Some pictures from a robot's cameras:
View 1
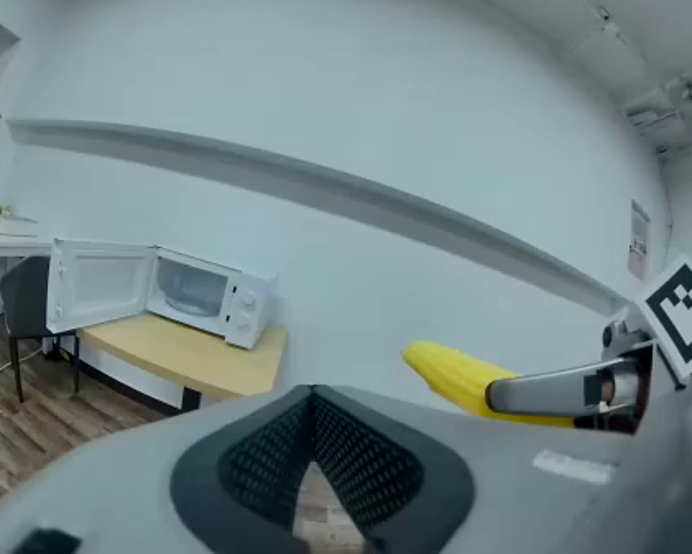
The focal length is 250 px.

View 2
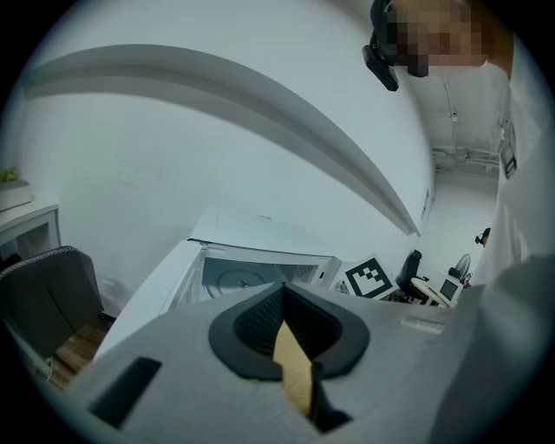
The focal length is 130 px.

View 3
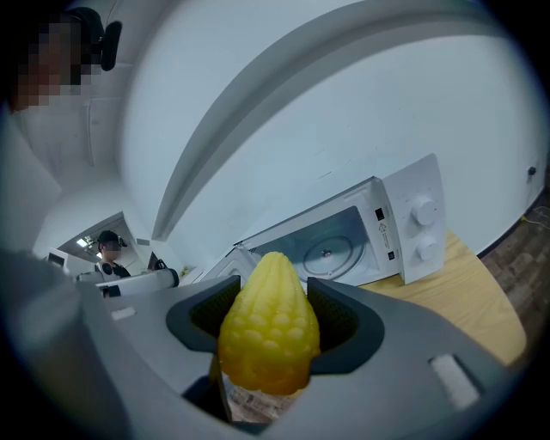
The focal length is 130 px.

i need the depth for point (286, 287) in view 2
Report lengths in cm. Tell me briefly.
Looks like 9.8 centimeters.
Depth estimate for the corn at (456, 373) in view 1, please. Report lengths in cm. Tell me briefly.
Estimated at 19.7 centimeters.
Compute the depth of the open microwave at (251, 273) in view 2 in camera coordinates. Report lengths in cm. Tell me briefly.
Estimated at 48.8 centimeters.
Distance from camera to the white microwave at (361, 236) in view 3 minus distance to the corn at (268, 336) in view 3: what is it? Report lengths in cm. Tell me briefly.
Something like 31.3 centimeters.
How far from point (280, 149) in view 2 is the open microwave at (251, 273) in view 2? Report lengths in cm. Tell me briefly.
Best guess: 56.0 centimeters.
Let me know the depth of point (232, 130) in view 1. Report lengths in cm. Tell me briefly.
Roughly 91.1 centimeters.
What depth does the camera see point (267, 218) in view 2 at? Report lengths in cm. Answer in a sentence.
I'd estimate 63.8 centimeters.
